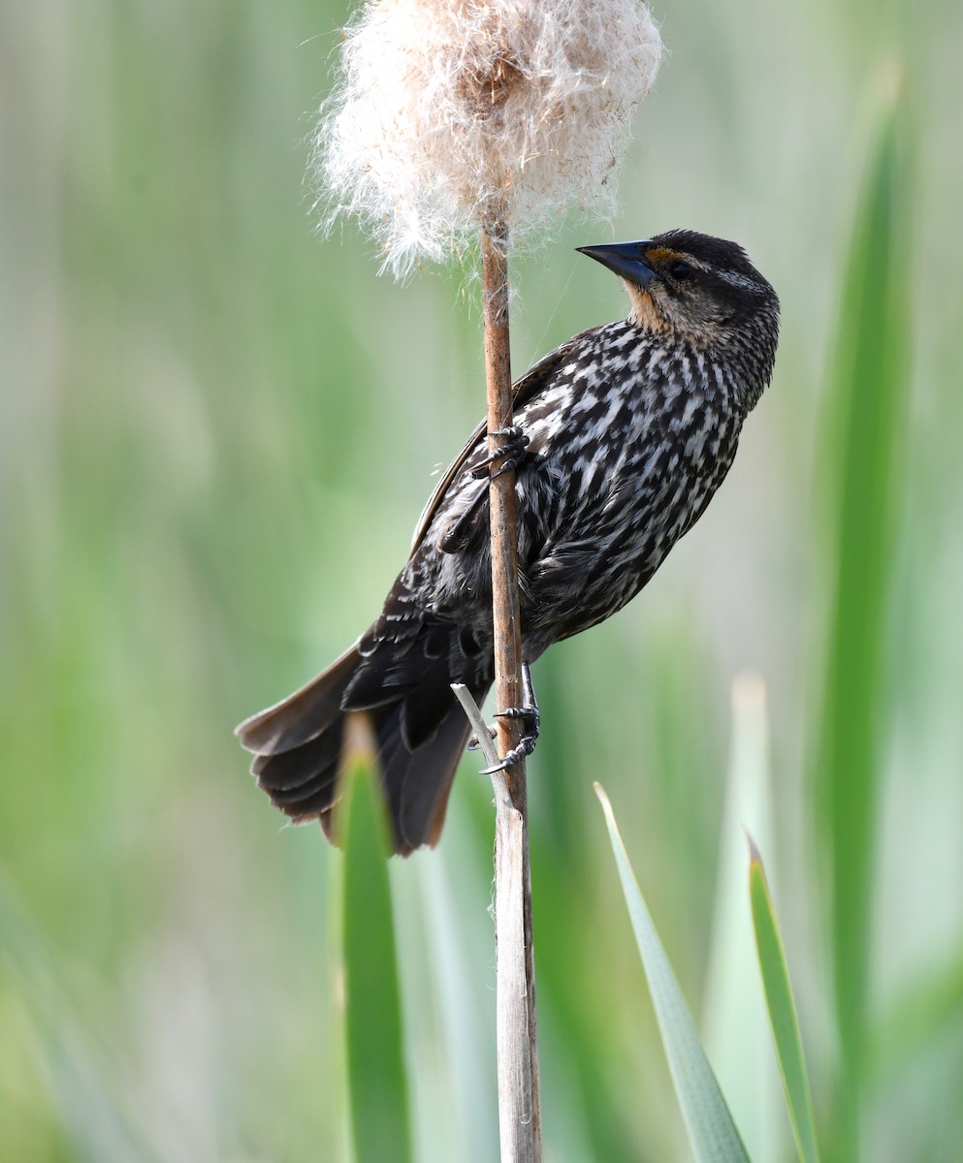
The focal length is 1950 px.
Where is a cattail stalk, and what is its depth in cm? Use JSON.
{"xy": [509, 693], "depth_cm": 40.4}
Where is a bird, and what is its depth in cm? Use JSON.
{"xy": [576, 523], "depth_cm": 48.7}
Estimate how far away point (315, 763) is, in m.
0.52
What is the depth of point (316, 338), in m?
0.57
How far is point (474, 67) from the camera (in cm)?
38.7
